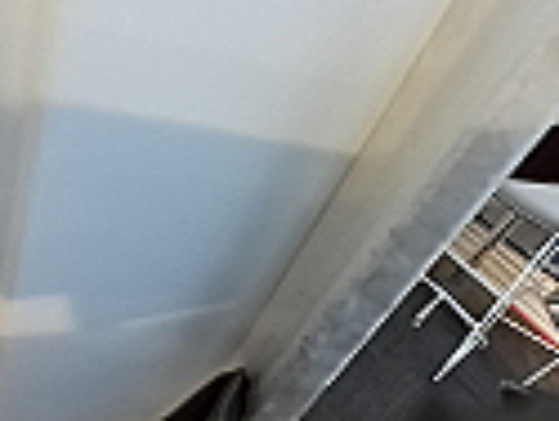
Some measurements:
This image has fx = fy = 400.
Tell me the distance between the camera and the point at [543, 329]. Reply in plain English. Roughly 2.3 m from the viewpoint.
Which is the more faraway one, the point at [386, 369] or the point at [453, 329]? Reply in plain English. The point at [453, 329] is deeper.
In this picture, how far from the camera is the point at [480, 356]? Reply in plain English. About 2.0 m.
Depth of the point at [449, 369] from the viewer? Reply in plain English. The depth is 1.8 m.
Checking: how far is the point at [436, 360] from my camera right now? Reply in plain English. Approximately 1.8 m.
